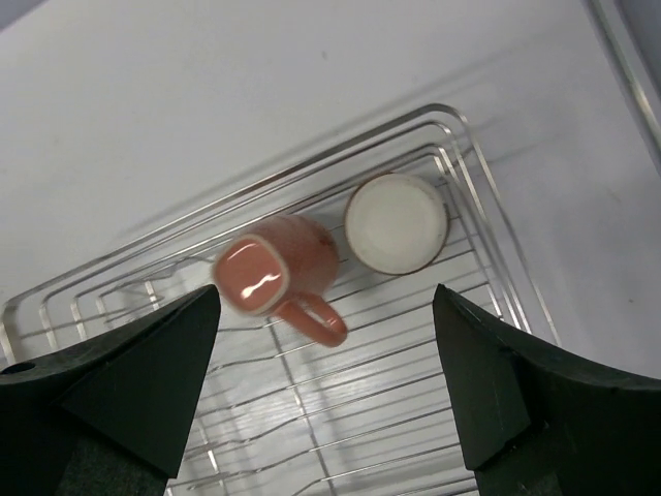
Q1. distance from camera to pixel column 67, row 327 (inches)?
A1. 18 in.

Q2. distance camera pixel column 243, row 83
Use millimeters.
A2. 397 mm.

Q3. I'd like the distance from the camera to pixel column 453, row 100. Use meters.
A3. 0.36 m.

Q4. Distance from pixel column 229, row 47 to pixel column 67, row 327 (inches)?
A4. 14 in.

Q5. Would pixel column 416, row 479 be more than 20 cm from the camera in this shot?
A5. Yes.

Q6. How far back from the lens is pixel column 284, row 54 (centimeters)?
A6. 39 cm.

